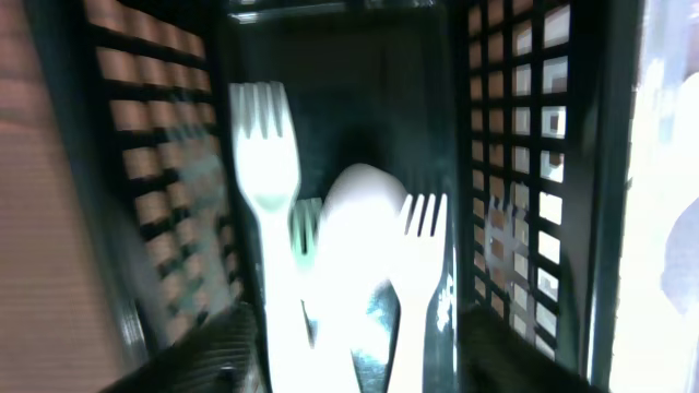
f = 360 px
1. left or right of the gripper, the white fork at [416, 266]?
right
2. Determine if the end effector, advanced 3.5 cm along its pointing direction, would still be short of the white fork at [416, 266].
yes
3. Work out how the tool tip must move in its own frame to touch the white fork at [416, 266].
right by 3.1 cm, down by 3.1 cm, forward by 6.6 cm
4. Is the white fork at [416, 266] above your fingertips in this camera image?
yes
